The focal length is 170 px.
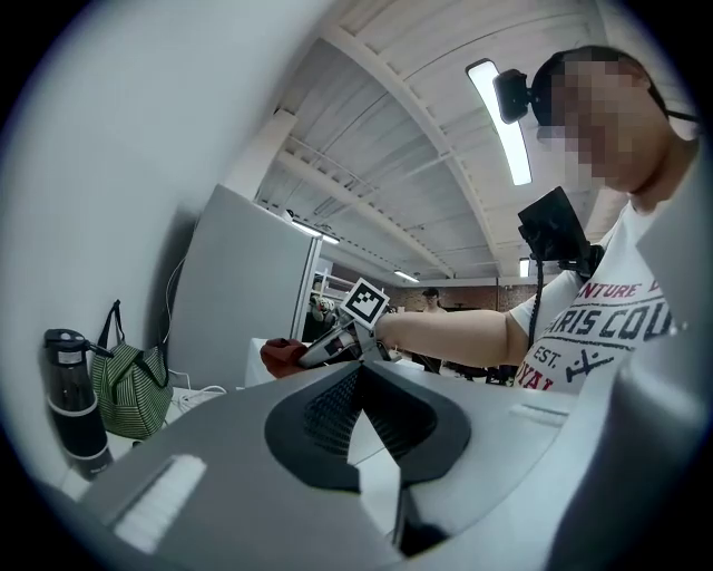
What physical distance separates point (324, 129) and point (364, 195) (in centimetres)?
105.7

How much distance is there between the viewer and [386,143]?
60.41 inches

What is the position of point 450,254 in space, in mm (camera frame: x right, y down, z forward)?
(2317, -689, 3860)

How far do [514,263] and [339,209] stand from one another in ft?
14.42

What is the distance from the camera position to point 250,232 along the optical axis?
0.59m

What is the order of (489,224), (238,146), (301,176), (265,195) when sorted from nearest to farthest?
1. (238,146)
2. (301,176)
3. (489,224)
4. (265,195)

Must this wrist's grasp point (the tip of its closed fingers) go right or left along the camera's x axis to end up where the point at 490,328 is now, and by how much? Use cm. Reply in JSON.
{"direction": "right", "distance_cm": 22.2}

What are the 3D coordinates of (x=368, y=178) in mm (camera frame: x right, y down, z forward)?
(144, -1453, 2138)

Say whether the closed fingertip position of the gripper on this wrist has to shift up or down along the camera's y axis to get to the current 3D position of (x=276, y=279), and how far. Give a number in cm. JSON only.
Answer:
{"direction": "up", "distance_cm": 6.7}

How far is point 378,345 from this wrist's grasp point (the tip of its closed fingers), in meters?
0.19

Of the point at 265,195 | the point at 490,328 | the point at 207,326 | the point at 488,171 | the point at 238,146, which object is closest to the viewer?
the point at 490,328

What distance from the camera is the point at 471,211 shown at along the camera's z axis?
2263 millimetres

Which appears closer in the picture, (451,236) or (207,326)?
(207,326)

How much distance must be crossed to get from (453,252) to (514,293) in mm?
2017

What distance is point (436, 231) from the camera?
3.06m

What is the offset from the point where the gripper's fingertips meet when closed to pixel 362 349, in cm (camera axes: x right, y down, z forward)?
(0.0, 6.2, 16.5)

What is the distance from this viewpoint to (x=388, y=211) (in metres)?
2.80

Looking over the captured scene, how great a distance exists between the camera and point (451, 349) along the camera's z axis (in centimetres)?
25.8

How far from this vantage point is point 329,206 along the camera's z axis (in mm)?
2900

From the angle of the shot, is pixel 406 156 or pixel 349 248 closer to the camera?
pixel 406 156

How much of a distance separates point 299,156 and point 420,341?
2538 mm

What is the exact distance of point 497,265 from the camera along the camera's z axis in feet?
11.45

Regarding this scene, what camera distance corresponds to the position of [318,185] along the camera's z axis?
217.6 centimetres

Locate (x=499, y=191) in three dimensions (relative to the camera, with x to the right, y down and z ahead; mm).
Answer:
(1922, -1238, 1707)

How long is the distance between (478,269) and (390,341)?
16.055 feet

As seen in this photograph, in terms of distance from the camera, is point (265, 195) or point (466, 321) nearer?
point (466, 321)

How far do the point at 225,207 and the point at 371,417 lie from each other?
752mm
